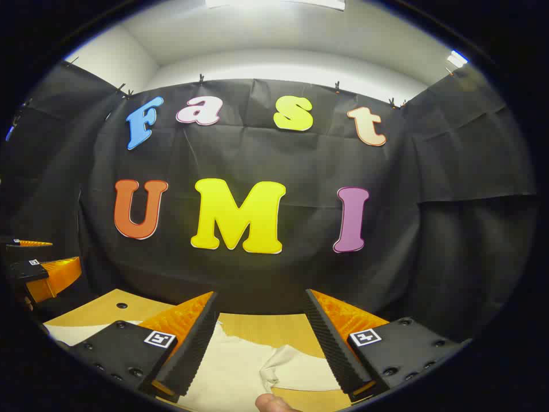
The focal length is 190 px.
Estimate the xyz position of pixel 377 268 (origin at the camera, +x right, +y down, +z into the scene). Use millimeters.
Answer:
(484, 319, 711)

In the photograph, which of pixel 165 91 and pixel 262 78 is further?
pixel 262 78

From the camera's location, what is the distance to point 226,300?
66.5 centimetres

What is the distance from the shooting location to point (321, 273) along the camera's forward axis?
2.302ft

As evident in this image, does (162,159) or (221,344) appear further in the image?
(162,159)

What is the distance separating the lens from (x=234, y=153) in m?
0.755

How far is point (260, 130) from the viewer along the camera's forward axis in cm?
79.0

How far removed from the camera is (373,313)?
66.1 cm

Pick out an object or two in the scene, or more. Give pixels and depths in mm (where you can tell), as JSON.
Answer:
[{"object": "table", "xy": [262, 326], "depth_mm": 562}, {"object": "garment", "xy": [233, 372]}]

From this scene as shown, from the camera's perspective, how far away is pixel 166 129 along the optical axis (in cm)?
69.9

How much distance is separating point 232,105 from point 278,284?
100.9 centimetres

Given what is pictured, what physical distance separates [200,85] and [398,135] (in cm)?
123.0

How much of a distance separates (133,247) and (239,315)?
0.580 m

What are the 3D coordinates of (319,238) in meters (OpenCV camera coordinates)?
(0.184, 0.149, 0.713)

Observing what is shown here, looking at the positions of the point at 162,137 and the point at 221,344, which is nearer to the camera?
the point at 221,344

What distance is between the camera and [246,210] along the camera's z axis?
0.706 metres

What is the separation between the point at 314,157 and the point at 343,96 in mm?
608

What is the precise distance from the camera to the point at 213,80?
830 millimetres
